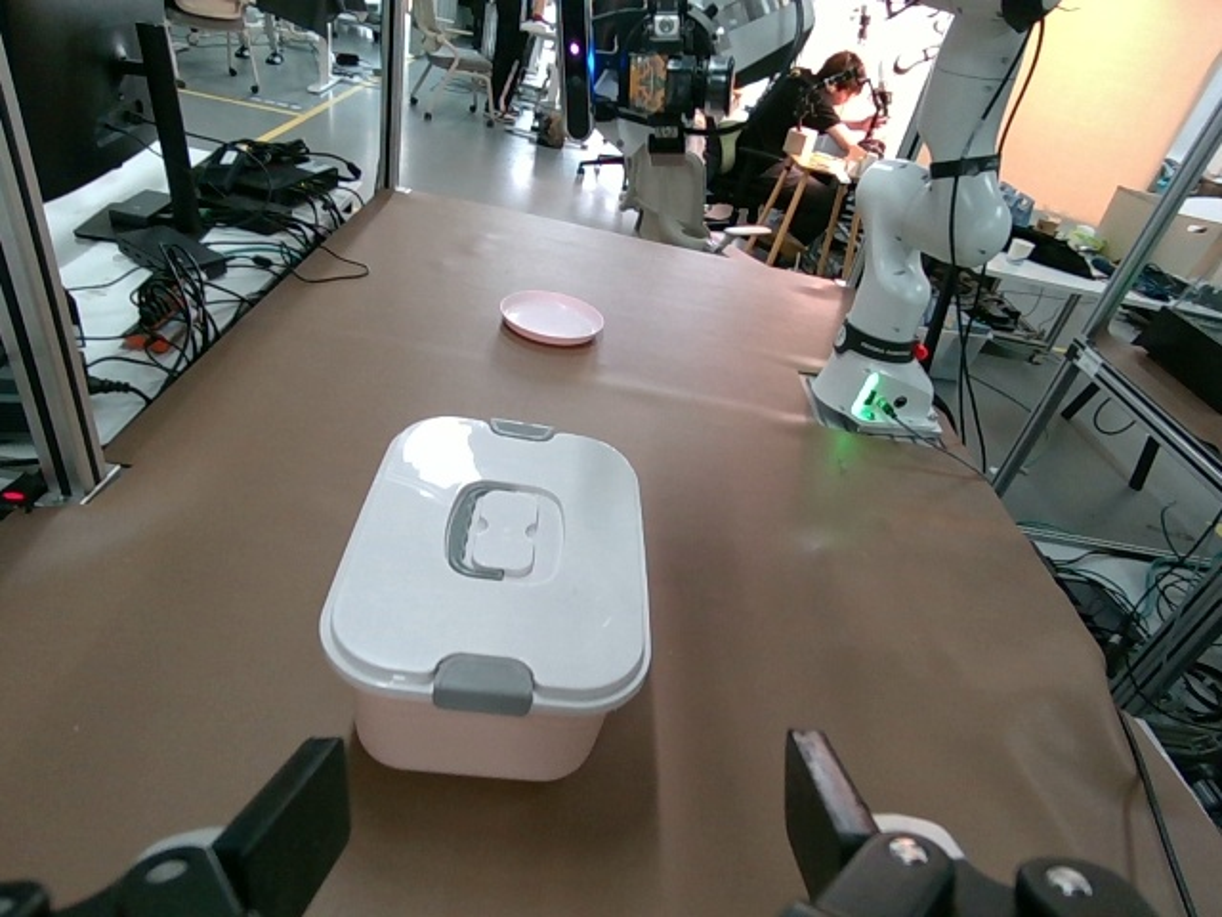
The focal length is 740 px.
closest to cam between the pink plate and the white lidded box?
The white lidded box, I think.
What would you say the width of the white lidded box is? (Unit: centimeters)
Probably around 23.7 centimeters.
